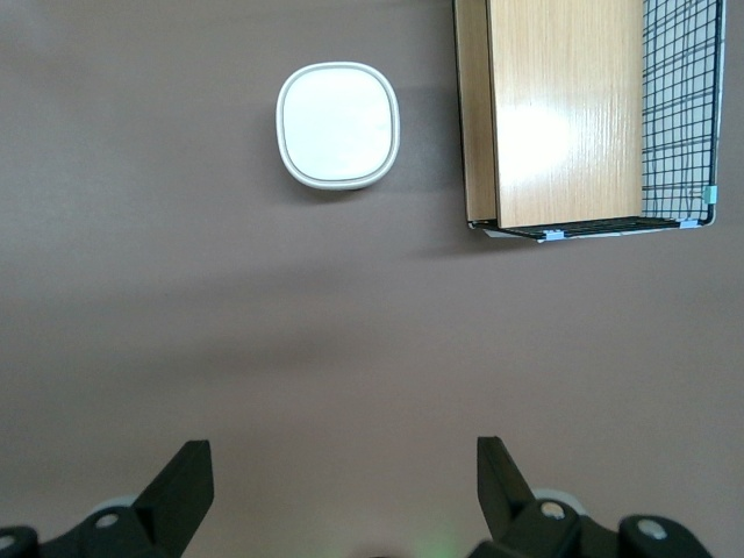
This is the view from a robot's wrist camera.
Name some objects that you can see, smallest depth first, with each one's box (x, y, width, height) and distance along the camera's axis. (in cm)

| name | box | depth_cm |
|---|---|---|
| black wire basket | [473, 0, 252, 241] | 39.9 |
| light wooden board | [487, 0, 156, 228] | 45.2 |

